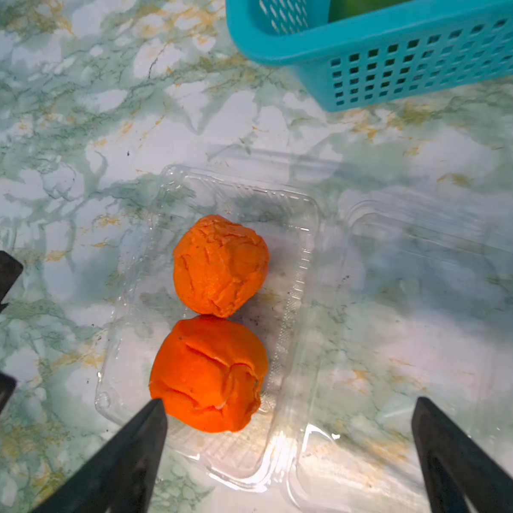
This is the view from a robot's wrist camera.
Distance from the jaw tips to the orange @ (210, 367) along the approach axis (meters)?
The orange @ (210, 367) is 0.062 meters ahead.
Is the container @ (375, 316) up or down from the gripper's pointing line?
In the tool frame, pointing straight at the container @ (375, 316) requires the gripper to move down.
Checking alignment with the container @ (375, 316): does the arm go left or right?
That's right.
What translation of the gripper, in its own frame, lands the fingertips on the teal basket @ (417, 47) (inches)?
You'd move 3.0 inches right, 4.4 inches up and 5.3 inches forward.
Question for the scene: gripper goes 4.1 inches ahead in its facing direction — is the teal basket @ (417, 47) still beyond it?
Yes
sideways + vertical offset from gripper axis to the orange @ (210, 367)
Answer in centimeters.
The in-plane displacement from the gripper axis to the orange @ (210, 367) amounts to 4.3 centimeters left and 4.8 centimeters down.
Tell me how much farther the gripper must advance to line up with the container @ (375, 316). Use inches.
4.3 inches more.
